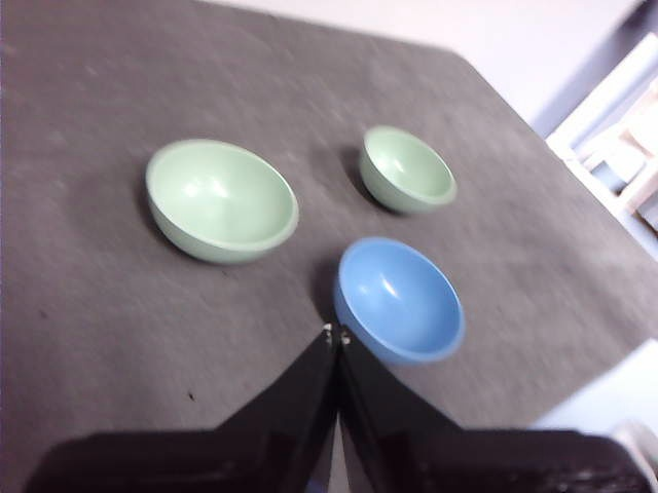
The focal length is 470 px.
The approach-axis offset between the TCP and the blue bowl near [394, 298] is 34.2 cm.
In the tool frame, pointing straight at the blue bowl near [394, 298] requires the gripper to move down.
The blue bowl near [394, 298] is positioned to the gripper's right.
